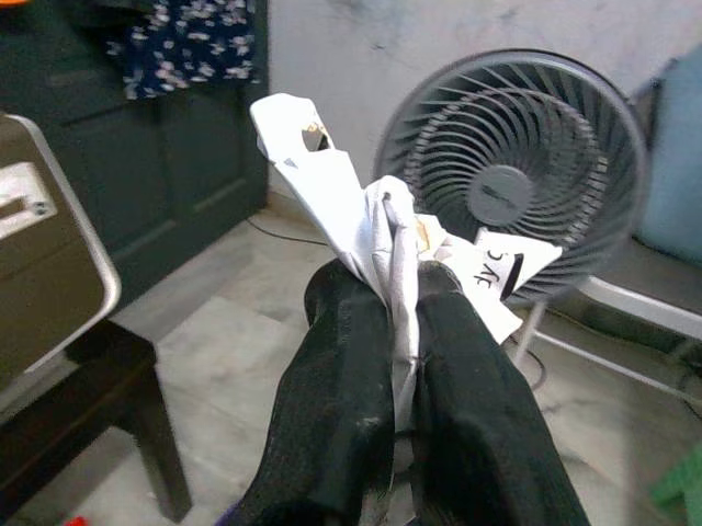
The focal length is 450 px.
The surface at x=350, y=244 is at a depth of 0.077 metres.
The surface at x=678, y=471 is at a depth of 0.852 metres.
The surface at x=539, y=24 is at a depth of 1.032 metres.
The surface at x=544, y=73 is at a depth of 0.399 metres.
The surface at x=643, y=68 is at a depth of 0.989 metres.
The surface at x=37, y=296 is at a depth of 0.402 metres.
